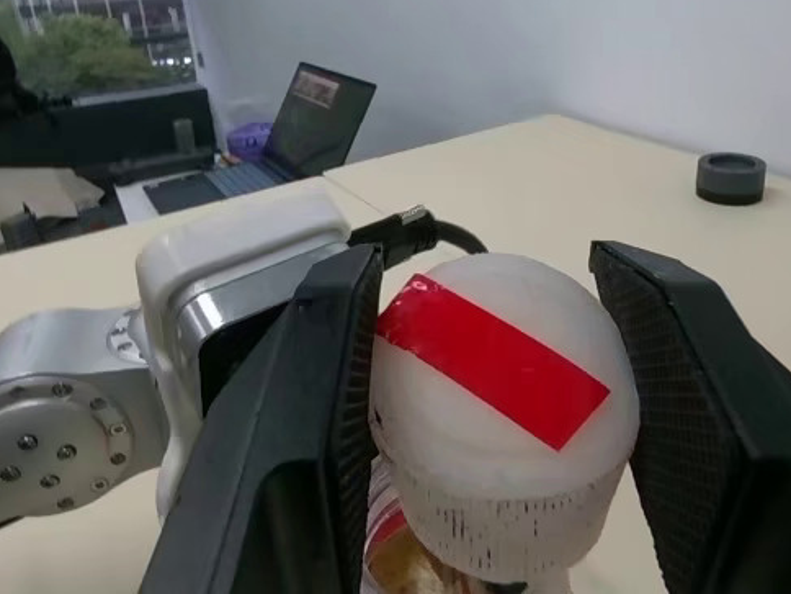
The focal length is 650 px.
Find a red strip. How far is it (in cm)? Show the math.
Pixel: (482, 352)
Endpoints: (397, 298), (585, 419)
Apparent size = sqrt((585 - 397)**2 + (419 - 298)**2) = 224 px
Actual size ~ 2.9 cm
Depth = focal length * actual size / apparent size = 650 * 2.9 / 224 = 8.4 cm
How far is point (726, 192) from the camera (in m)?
0.601
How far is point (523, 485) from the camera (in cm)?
7.3
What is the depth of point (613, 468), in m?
0.075
